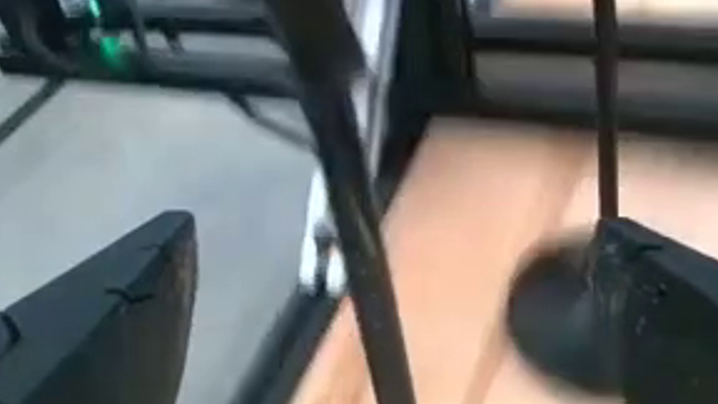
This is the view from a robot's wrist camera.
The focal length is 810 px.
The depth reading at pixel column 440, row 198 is thirty-five centimetres.
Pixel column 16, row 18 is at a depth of forty-six centimetres.
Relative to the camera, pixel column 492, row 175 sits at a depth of thirty-six centimetres.
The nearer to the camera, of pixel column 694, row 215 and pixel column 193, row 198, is pixel column 694, row 215.
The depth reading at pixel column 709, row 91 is thirty-five centimetres.
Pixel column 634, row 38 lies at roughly thirty-eight centimetres from the camera.
